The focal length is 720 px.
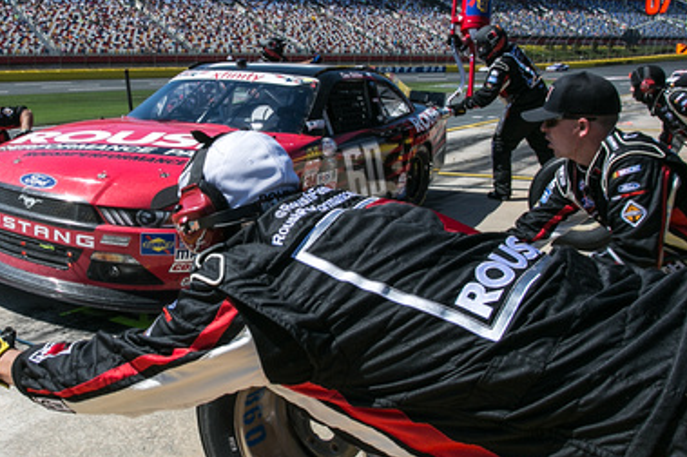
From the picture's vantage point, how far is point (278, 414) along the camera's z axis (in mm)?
2404

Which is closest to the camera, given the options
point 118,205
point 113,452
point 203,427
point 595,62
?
point 203,427

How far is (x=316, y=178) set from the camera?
15.6 ft

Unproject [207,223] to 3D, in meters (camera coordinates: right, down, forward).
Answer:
(-0.37, -0.01, 1.93)

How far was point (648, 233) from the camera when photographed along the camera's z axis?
2.88m

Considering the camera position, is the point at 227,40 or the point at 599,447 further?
the point at 227,40

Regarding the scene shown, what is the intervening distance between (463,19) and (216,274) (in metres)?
11.4

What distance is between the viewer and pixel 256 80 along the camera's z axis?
17.8 ft

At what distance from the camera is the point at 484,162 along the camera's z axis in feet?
36.1

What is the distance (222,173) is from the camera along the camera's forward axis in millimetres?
1920

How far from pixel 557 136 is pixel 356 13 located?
194 ft

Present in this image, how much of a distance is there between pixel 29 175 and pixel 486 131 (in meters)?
11.9

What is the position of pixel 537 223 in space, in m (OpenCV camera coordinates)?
(0.83, -0.03, 3.44)

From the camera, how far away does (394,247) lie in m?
1.65

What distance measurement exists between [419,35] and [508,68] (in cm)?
5581

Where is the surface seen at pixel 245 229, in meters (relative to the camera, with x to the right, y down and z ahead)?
(-0.26, 0.00, 1.86)

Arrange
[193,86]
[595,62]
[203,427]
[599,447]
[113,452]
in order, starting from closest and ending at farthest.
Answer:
1. [599,447]
2. [203,427]
3. [113,452]
4. [193,86]
5. [595,62]

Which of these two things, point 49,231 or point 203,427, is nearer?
point 203,427

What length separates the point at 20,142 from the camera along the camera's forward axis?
439cm

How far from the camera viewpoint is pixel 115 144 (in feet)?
13.8

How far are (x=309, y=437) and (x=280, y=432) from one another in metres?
0.10

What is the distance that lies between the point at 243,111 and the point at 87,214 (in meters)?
1.85

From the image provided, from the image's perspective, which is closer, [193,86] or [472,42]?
[193,86]
